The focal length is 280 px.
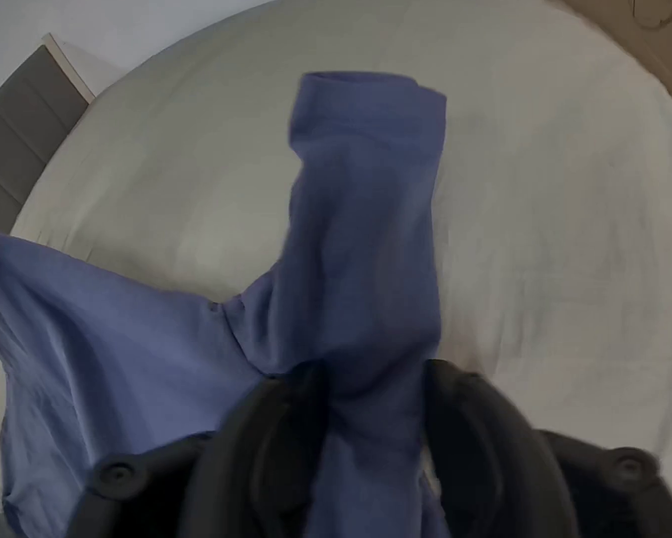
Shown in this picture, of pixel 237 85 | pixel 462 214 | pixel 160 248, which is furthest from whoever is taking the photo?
pixel 237 85

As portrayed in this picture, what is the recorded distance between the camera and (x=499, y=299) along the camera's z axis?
10.5cm

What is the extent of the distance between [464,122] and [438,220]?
7.9 centimetres

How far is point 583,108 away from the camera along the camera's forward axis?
0.133 metres

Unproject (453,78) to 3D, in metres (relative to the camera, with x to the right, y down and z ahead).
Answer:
(0.087, -0.147, 0.172)

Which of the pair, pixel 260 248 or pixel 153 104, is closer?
pixel 260 248

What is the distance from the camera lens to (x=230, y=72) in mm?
272

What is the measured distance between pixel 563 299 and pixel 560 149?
0.099 m

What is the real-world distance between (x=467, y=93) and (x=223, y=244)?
19.1 cm

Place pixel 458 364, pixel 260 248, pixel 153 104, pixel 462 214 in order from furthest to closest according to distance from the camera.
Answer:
1. pixel 153 104
2. pixel 260 248
3. pixel 462 214
4. pixel 458 364

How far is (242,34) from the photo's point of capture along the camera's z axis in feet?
1.192

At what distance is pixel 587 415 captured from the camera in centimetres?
7.4

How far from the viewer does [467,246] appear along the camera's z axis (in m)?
0.118

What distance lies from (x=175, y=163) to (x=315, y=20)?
30.2cm

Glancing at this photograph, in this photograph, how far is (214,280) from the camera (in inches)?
5.73

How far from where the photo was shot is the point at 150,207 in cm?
19.2

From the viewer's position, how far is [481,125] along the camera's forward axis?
14.5cm

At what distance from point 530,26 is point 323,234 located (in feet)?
1.237

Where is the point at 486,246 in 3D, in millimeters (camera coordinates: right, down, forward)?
(68, -10, 115)

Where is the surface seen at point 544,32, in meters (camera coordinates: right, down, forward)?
(0.243, -0.284, 0.192)

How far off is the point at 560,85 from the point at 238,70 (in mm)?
336

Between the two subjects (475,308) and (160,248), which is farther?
(160,248)

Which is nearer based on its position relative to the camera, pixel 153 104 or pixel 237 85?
pixel 237 85
